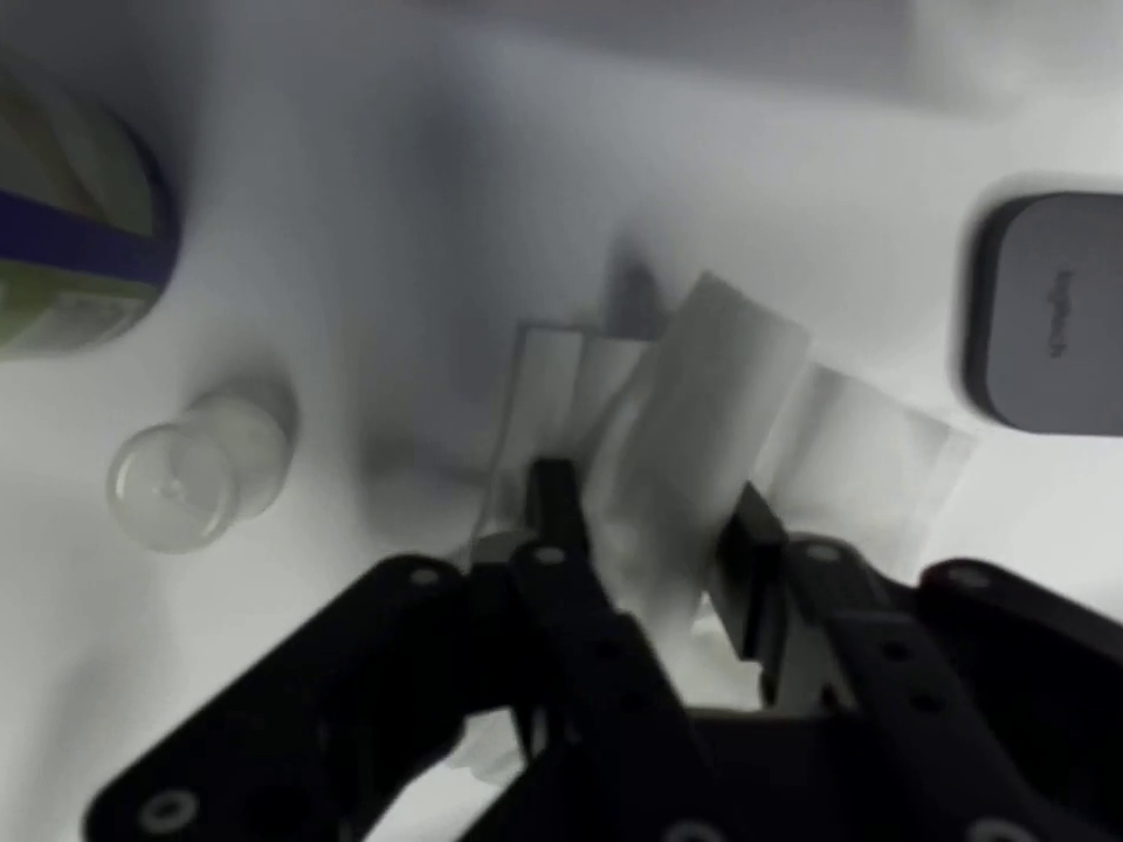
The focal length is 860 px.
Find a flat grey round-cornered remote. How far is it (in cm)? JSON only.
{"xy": [1114, 316], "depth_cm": 16.4}
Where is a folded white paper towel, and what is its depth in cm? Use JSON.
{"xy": [716, 374], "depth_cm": 15.5}
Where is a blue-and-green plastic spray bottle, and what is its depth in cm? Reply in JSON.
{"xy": [15, 222], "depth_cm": 10.8}
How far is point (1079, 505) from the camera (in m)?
0.176
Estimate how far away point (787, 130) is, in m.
0.167
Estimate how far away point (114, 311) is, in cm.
15.1
